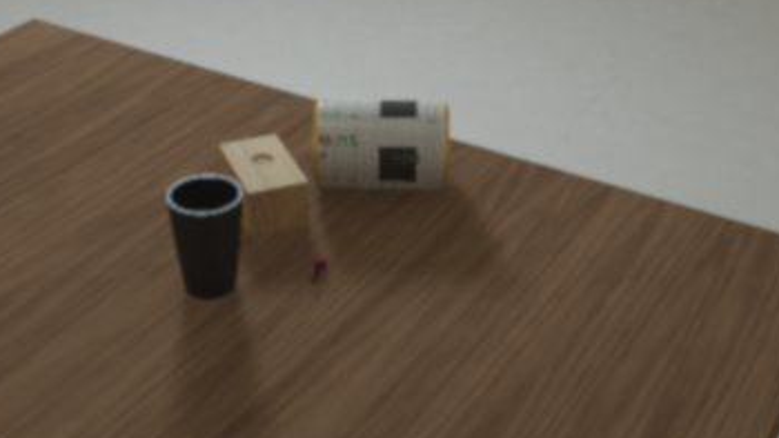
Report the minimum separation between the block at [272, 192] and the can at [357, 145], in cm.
1.5 centimetres
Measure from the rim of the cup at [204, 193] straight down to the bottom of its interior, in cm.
7.1 centimetres
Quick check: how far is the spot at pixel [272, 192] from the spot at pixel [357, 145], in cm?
8.1 centimetres
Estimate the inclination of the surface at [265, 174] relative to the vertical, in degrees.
87°
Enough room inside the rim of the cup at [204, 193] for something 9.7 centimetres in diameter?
no
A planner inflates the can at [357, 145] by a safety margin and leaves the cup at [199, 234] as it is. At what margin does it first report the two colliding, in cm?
11.1 centimetres
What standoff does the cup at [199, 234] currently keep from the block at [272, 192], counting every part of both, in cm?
4.3 centimetres
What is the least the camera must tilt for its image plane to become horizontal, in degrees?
57°
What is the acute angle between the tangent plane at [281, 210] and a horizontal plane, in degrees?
90°
